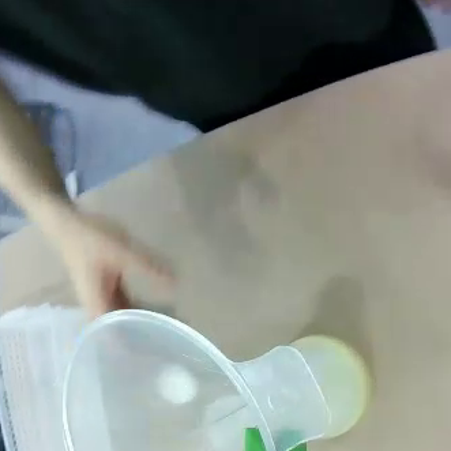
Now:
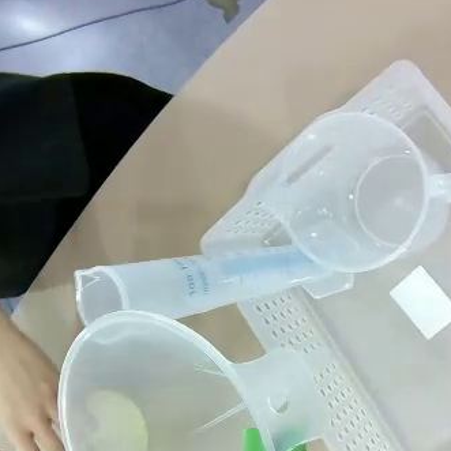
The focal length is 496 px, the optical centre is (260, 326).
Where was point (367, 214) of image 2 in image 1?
out of view
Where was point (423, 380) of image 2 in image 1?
out of view
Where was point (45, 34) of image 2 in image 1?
out of view
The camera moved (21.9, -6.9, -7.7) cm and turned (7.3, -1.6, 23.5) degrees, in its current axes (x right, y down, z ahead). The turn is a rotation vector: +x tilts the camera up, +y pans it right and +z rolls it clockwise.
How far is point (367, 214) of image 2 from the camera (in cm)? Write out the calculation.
Same point in image 1: out of view, so can't triangulate
Depth ≈ 39.8 cm
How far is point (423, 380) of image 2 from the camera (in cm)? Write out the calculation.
Same point in image 1: out of view, so can't triangulate
Depth ≈ 39.9 cm
